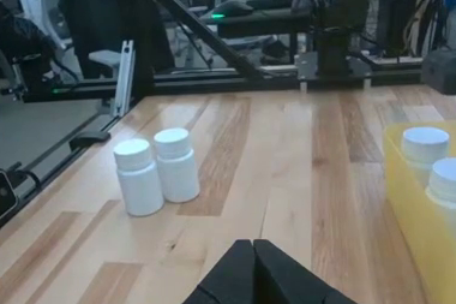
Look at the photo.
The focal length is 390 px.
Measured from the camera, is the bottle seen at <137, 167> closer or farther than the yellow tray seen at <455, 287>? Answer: farther
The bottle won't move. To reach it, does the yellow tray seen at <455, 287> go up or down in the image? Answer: up
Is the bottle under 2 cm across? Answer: nope
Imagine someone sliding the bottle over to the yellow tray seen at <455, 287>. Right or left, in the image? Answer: right
